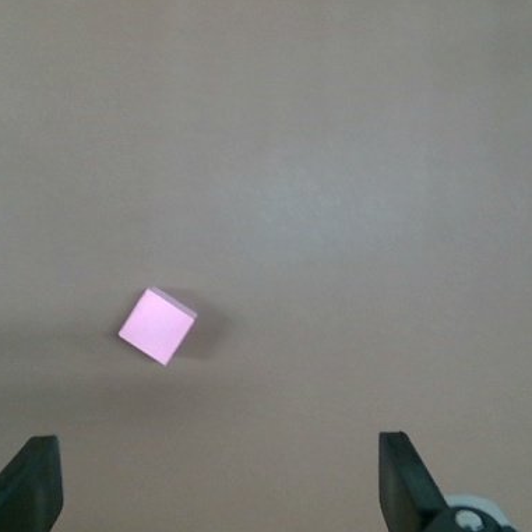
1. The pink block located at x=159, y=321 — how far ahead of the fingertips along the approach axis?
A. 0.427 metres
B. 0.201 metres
A. 0.427 metres
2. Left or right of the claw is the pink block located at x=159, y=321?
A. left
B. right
A. left
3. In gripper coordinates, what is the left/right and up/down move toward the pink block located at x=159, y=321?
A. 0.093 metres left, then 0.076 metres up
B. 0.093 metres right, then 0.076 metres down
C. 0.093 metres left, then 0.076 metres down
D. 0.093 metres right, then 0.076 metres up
C. 0.093 metres left, then 0.076 metres down
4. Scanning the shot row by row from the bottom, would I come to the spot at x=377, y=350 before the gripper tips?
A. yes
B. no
B. no
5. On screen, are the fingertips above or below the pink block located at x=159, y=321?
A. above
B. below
B. below
